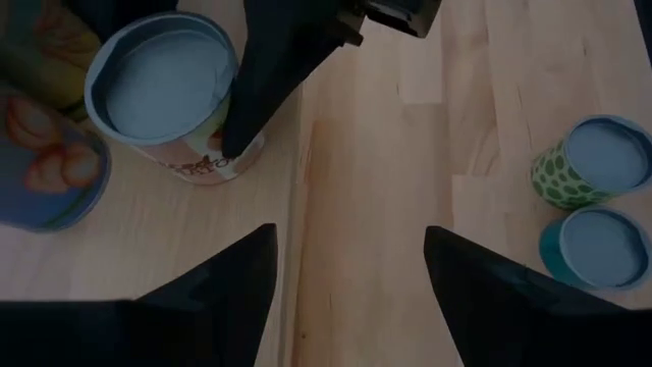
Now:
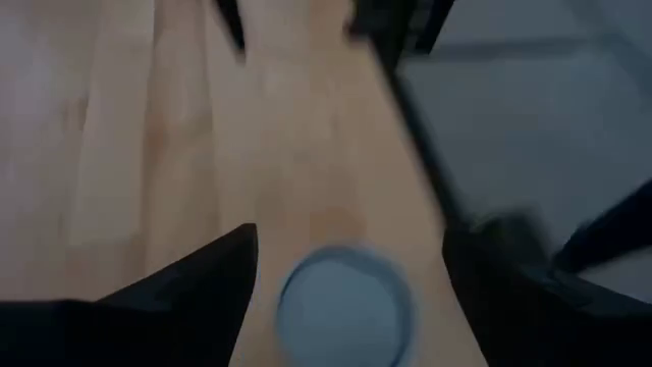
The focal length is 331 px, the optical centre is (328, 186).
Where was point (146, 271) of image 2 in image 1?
[448, 121]
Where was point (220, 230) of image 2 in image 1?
[494, 105]
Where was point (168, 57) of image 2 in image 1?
out of view
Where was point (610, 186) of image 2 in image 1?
out of view
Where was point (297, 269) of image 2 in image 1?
[577, 122]
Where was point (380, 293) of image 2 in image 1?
[632, 145]
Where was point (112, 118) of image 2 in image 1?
hidden
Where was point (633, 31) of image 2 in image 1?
out of view
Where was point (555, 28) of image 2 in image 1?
out of view
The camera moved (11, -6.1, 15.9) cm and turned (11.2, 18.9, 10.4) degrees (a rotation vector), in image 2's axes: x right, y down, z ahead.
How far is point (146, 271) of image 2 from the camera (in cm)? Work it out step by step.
Match in image 1: (448, 121)
Lens distortion: small
Without the rotation = (448, 121) rotated by (-11.2, -18.9, -10.4) degrees = (326, 179)
Parallax in x = 326 - 146 = 180 px
Pixels from centre = 326 - 328 = -2 px
Depth = (focal length * move right - pixels from centre * move ahead) / parallax = (331 * 11 - (-2) * 15.9) / 180 = (3641 - (-31.8)) / 180 = 3672.8 / 180 = 20.4 cm
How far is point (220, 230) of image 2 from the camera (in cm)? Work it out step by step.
Match in image 1: (494, 105)
Lens distortion: small
Without the rotation = (494, 105) rotated by (-11.2, -18.9, -10.4) degrees = (361, 160)
Parallax in x = 361 - 220 = 141 px
Pixels from centre = 361 - 328 = 33 px
Depth = (focal length * move right - pixels from centre * move ahead) / parallax = (331 * 11 - 33 * 15.9) / 141 = (3641 - 524.7) / 141 = 3116.3 / 141 = 22.1 cm
